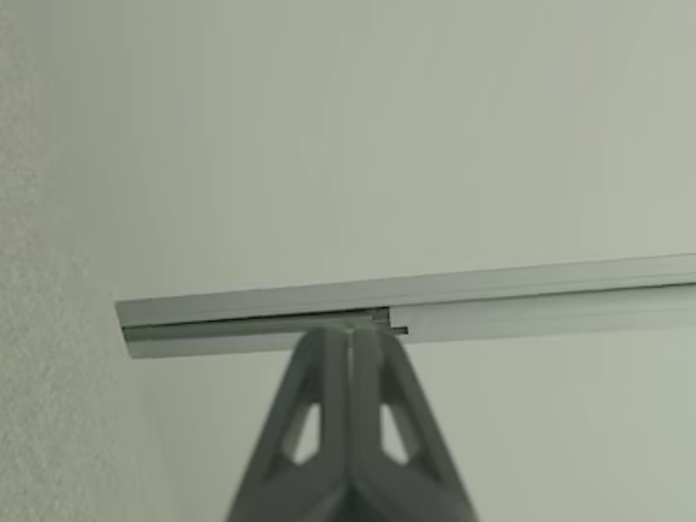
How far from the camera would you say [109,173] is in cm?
71.7

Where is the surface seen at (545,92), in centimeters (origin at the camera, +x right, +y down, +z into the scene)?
(15.9, -13.5, 67.0)

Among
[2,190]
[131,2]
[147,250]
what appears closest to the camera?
[2,190]

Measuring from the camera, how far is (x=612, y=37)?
2.127ft

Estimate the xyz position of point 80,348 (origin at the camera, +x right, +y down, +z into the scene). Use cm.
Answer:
(-11.7, 3.8, 37.2)

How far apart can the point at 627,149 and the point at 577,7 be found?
0.401 feet

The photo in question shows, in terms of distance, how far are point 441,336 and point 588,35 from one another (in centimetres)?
28.9

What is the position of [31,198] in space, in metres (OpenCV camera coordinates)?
(-0.126, -0.025, 0.342)

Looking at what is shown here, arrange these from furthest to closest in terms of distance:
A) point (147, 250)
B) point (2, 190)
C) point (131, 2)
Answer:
point (147, 250), point (131, 2), point (2, 190)

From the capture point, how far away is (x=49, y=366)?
0.337m

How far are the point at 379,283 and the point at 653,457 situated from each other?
12.76 inches

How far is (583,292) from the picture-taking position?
744 mm

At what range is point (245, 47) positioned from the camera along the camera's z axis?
2.190 ft

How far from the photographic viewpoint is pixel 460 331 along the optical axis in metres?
0.768

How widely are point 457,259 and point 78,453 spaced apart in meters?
0.442

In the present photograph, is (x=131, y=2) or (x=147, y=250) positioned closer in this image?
(x=131, y=2)

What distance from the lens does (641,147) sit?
2.240 feet

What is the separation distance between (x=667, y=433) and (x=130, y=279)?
1.716 ft

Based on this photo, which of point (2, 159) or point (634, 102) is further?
point (634, 102)

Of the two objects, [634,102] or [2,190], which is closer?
[2,190]

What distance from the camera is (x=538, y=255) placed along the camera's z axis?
2.388 feet

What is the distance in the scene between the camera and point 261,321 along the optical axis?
77.7 centimetres

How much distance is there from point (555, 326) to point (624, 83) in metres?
0.224
